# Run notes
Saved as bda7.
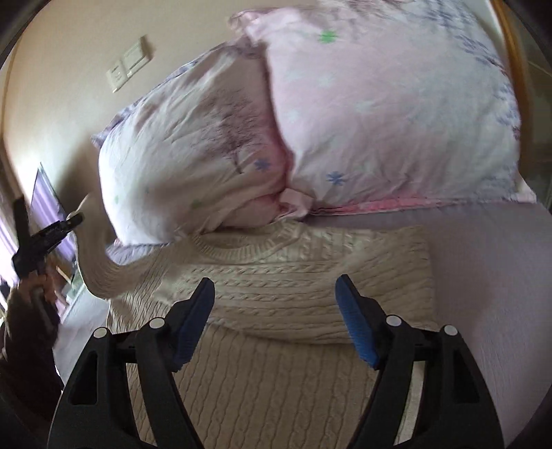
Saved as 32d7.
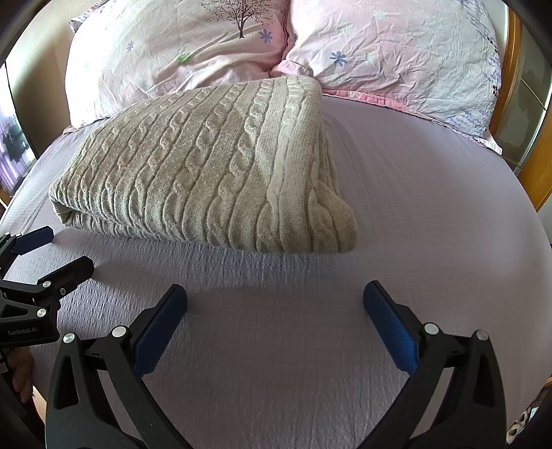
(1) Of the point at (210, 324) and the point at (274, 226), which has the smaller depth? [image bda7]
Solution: point at (210, 324)
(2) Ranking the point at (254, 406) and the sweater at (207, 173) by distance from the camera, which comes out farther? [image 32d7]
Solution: sweater at (207, 173)
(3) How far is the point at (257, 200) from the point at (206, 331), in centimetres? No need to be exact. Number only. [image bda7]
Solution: 21
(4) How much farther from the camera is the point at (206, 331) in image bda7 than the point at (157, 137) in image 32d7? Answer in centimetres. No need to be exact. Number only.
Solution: 10
